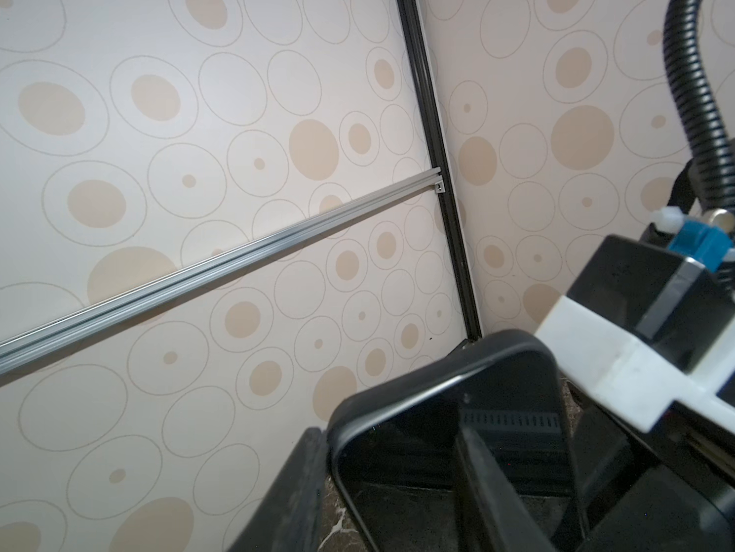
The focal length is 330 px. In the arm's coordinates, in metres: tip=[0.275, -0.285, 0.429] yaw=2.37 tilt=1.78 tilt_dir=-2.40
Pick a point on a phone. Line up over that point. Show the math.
Phone: at (401, 446)
Spot straight below the gripper: (385, 447)
Offset right in the picture ≈ 0.004 m
Offset up in the picture ≈ 0.000 m
Picture right, in the arm's axes = (cos(yaw), sin(yaw)) = (cos(2.37), sin(2.37)) = (-0.717, 0.697)
Picture up, in the arm's axes = (-sin(yaw), cos(yaw)) = (-0.697, -0.717)
Move = offset right × picture right + offset up × picture up = 0.004 × (-0.717, 0.697) + 0.000 × (-0.697, -0.717) = (-0.003, 0.003) m
Goal = tip + move = (0.275, -0.285) + (-0.003, 0.003) = (0.272, -0.282) m
Length of the move = √((-0.003)² + 0.003²) = 0.004 m
Lined up to begin with (within 0.02 m)? 0.004 < 0.02, so yes
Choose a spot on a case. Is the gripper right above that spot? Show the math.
Case: at (443, 365)
Spot straight below the gripper: (385, 447)
Offset right in the picture ≈ 0.021 m
Offset up in the picture ≈ 0.011 m
Picture right, in the arm's axes = (cos(yaw), sin(yaw)) = (cos(2.37), sin(2.37)) = (-0.717, 0.697)
Picture up, in the arm's axes = (-sin(yaw), cos(yaw)) = (-0.697, -0.717)
Move = offset right × picture right + offset up × picture up = 0.021 × (-0.717, 0.697) + 0.011 × (-0.697, -0.717) = (-0.023, 0.007) m
Goal = tip + move = (0.275, -0.285) + (-0.023, 0.007) = (0.252, -0.278) m
Length of the move = √((-0.023)² + 0.007²) = 0.024 m
Lined up (within 0.02 m)? 0.024 ≥ 0.02, so no
